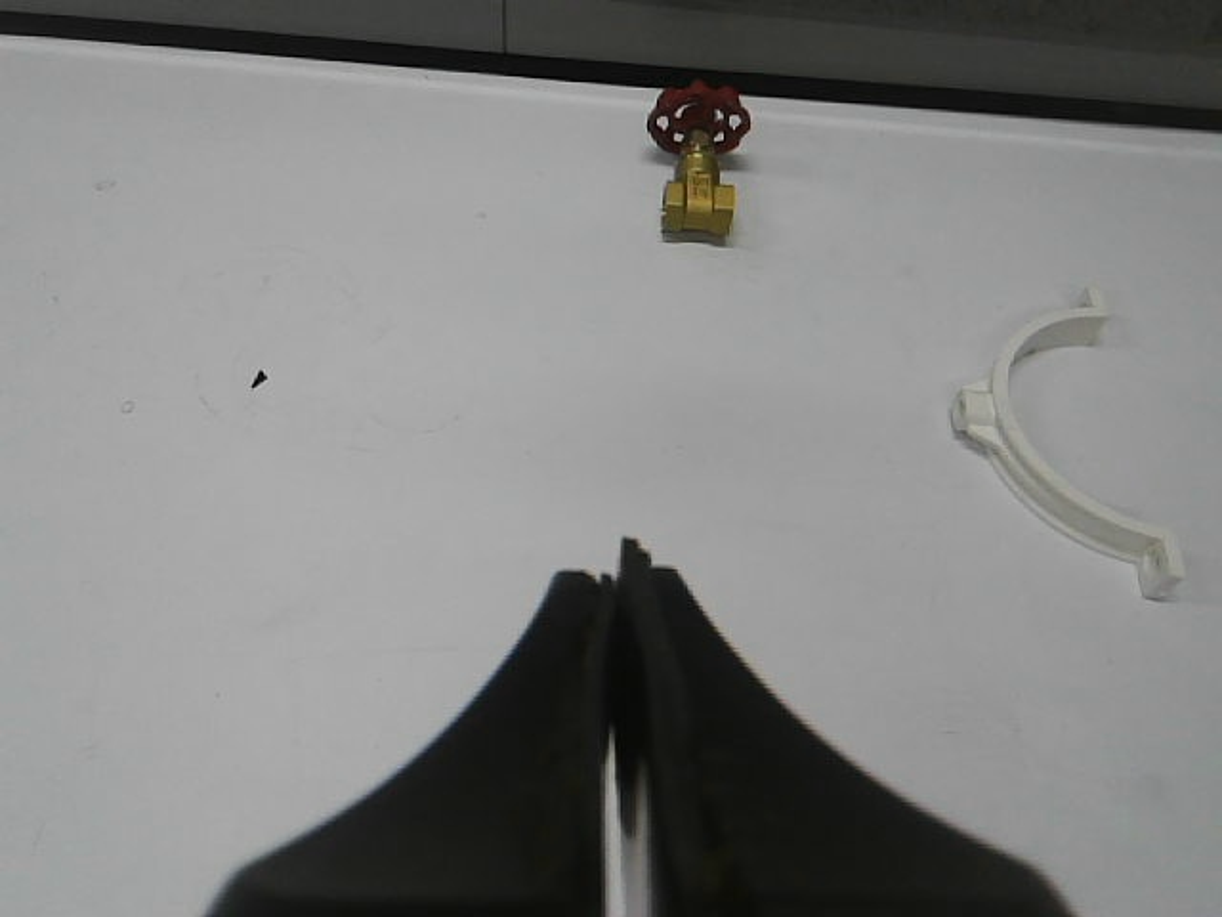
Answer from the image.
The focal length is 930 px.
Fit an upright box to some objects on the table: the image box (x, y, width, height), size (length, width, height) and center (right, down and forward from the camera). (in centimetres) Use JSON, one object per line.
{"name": "white curved plastic part", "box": [951, 288, 233, 312], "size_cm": [14.3, 7.5, 1.8], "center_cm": [18.3, -1.2, 40.0]}

